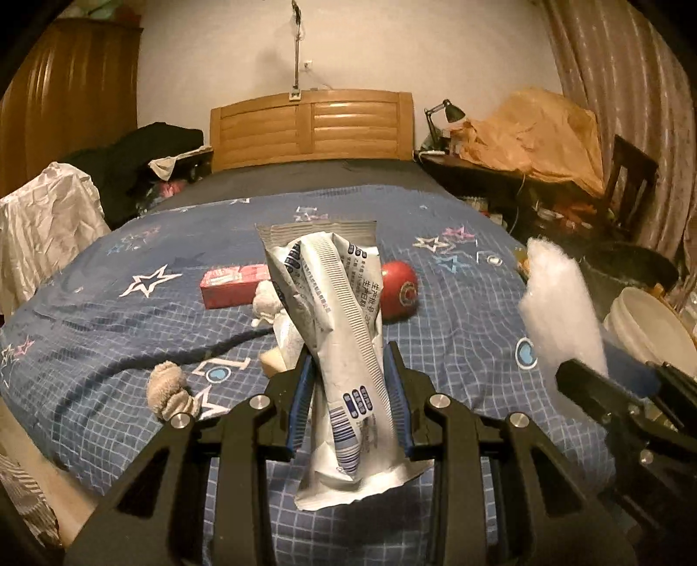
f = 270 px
> How much is the distance from the surface at 182,221 to the surface at 197,387? Give it in centimeters. Digits only.
74.9
> What depth would a depth sensor at the camera report for the surface at 197,387? Give it in centimeters. Digits only.
23.2
> What's the depth of the surface at 154,331 in this frame? Give it in centimeters. Digits only.
29.9
> Let me know the depth of the surface at 182,221. Give it in centimeters. Digits only.
76.2
> Please estimate how far the surface at 470,87 lies from the surface at 154,331. Give it in centimeters. Digits only.
226.7
> Quick one: depth of the surface at 496,160? Give it in centimeters. Digits only.
123.6
